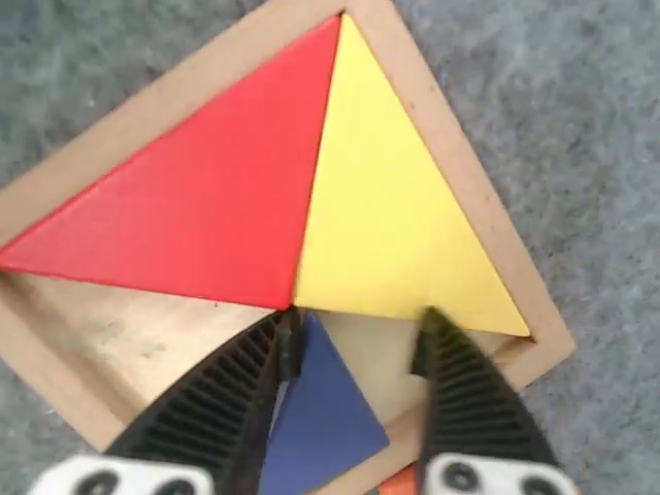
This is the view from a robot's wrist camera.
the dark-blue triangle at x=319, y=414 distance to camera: 13.3 centimetres
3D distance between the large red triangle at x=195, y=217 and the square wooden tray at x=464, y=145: 6.8 centimetres
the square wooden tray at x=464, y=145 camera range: 11.7 centimetres
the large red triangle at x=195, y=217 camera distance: 10.9 centimetres
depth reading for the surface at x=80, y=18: 10.3 centimetres
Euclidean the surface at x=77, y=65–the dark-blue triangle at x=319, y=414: 10.7 centimetres
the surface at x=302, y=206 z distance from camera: 11.2 centimetres
